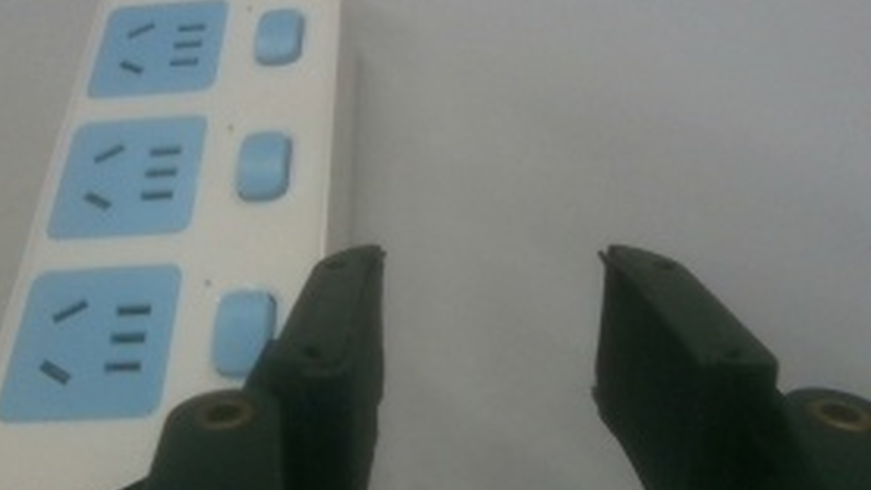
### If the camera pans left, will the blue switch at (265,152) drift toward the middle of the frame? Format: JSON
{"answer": "yes"}

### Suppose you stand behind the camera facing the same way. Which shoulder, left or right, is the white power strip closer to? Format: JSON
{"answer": "left"}

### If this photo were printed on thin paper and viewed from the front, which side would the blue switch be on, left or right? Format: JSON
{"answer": "left"}

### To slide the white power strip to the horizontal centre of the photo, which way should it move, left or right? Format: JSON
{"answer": "right"}

